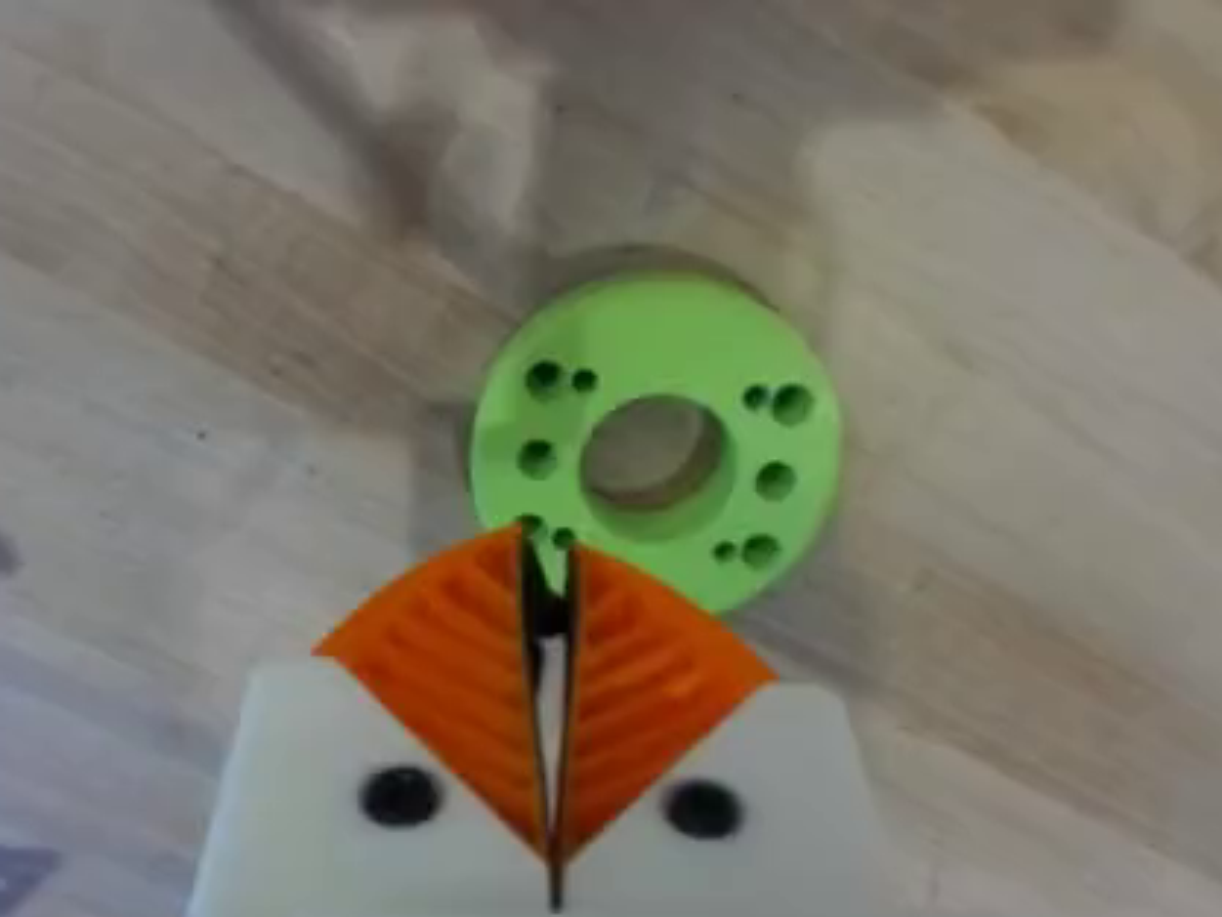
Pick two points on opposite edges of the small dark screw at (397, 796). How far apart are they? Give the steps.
Real size ≈ 1.0 cm
Endpoints: (361, 796), (441, 796)
Size in pixels = 441 − 361 = 80 px
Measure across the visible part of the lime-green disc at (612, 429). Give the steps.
Real size ≈ 8.5 cm
Endpoints: (479, 410), (838, 463)
Size in pixels = √((838 − 479)² + (463 − 410)²) = 363 px
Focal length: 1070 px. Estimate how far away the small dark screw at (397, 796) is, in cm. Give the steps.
Distance from the camera = focal length × real size ÷ size in pixels = 1070 × 1.0 ÷ 80 = 13.4 cm
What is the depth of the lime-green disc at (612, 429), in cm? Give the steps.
Distance from the camera = focal length × real size ÷ size in pixels = 1070 × 8.5 ÷ 363 = 25.1 cm
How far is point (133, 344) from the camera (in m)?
0.252
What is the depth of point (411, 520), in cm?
27.5
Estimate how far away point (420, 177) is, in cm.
23.8
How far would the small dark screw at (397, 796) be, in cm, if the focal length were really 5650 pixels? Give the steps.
Distance from the camera = focal length × real size ÷ size in pixels = 5650 × 1.0 ÷ 80 = 70.6 cm
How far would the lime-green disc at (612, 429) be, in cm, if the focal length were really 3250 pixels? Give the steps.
Distance from the camera = focal length × real size ÷ size in pixels = 3250 × 8.5 ÷ 363 = 76.1 cm
